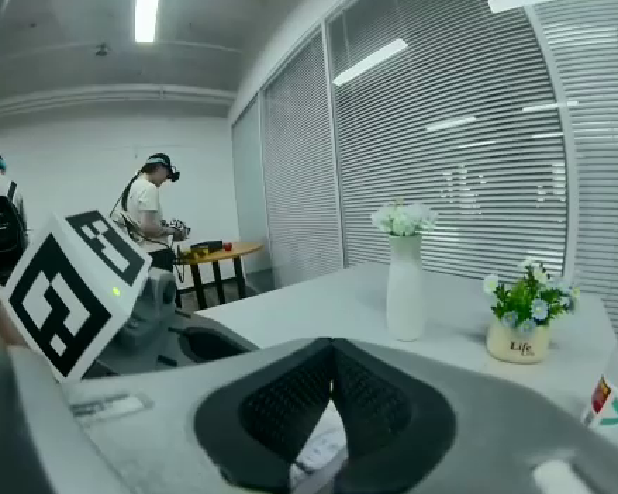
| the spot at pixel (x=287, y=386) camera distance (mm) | 78 |
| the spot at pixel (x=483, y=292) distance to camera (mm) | 573 |
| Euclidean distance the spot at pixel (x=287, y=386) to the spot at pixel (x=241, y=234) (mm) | 3209 |
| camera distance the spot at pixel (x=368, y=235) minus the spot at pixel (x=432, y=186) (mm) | 361 |
